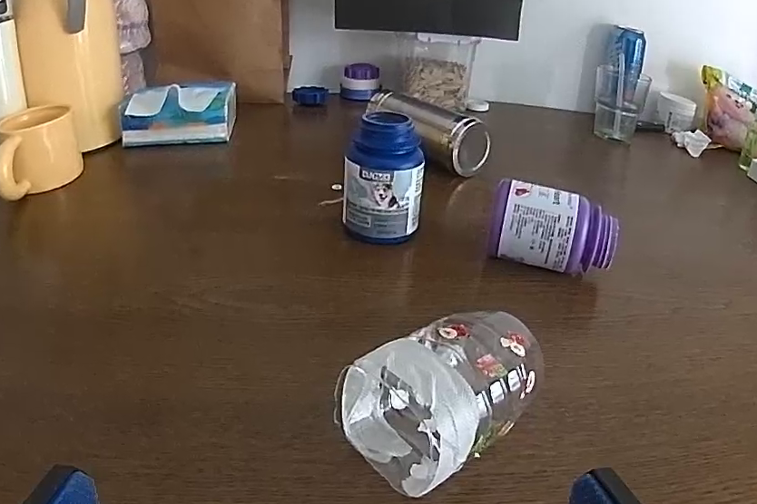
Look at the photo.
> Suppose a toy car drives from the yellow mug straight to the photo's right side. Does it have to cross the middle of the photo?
yes
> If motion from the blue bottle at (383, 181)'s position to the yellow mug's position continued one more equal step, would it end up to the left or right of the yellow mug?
left
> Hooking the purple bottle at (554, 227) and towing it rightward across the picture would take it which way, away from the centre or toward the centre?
away from the centre
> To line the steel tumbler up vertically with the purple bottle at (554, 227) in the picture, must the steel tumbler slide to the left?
no
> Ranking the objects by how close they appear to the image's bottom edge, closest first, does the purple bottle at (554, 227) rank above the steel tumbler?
yes
